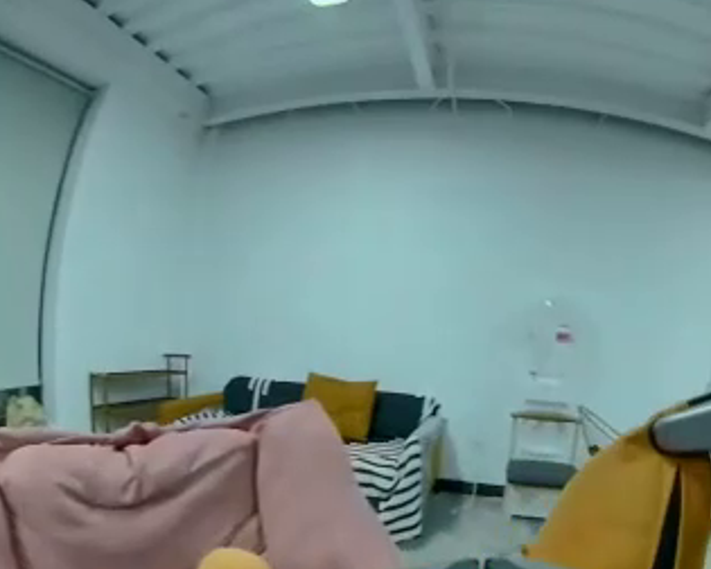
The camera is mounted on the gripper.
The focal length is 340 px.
Quick one: the spot at pixel (181, 256) nearer the lens than the spot at pixel (685, 244)?
no
Can you see whether the spot at pixel (335, 353) or the spot at pixel (348, 405) is farther from the camera?
the spot at pixel (335, 353)
how far away is the spot at pixel (427, 269) from the camera in this shot
Measure in metres.
2.21 m
What's the spatial distance between the spot at pixel (186, 224) and the spot at pixel (427, 269)? Measure in metres.
2.12 m
Estimate, in the real 3D scene, the distance from the spot at pixel (335, 353) to the spot at pixel (685, 244). Measure in metres.
2.50 m
camera to the spot at pixel (606, 276) longer than camera to the spot at pixel (186, 224)?
no
Estimate the real-world distance between the spot at pixel (181, 256) and the spot at pixel (348, 405). Measure in metres.
1.98 m
